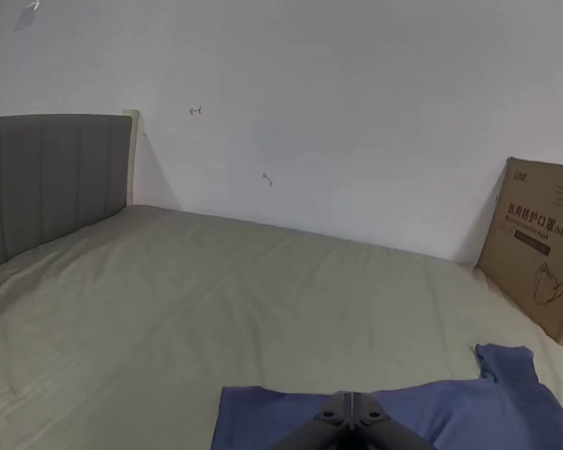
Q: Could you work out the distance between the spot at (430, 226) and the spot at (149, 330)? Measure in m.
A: 1.046 m
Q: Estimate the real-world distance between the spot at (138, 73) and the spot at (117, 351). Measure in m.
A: 1.156 m
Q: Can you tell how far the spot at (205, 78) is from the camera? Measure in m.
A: 1.094 m
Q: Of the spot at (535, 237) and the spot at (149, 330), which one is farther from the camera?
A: the spot at (535, 237)
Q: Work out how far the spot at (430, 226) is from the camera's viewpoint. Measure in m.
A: 1.092 m
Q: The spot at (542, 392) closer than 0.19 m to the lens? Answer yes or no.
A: no
